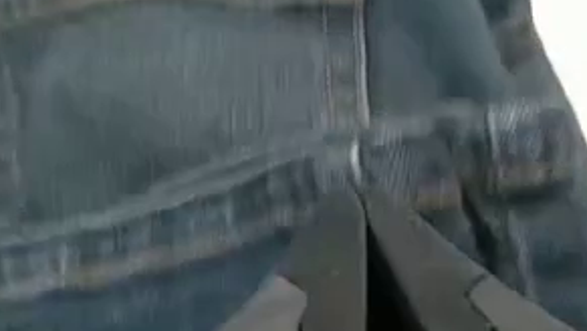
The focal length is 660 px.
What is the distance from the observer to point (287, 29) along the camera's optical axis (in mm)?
202

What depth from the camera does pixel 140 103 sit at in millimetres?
195

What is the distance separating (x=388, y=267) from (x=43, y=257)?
4.48 inches

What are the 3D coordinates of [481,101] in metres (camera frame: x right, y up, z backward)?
(0.051, 0.018, -0.178)

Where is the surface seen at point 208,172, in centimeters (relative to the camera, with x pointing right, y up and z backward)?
(-2.3, -0.2, -17.9)

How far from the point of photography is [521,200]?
171mm

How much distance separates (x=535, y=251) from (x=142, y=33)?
13.2 centimetres

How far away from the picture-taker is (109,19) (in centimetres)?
20.9

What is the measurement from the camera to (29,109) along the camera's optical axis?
0.667 feet

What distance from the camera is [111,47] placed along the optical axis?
205 millimetres

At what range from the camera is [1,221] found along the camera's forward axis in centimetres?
19.0

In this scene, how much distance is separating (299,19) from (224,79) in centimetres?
3.1

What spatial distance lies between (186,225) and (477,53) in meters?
0.10

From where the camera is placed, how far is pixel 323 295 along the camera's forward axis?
0.07 metres

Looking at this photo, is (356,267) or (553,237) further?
(553,237)

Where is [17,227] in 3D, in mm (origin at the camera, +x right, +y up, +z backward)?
(-79, -17, -187)

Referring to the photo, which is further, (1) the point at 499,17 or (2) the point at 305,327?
(1) the point at 499,17

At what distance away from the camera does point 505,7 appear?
0.21m

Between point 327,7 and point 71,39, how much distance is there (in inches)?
3.29

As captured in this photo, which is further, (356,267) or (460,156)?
(460,156)
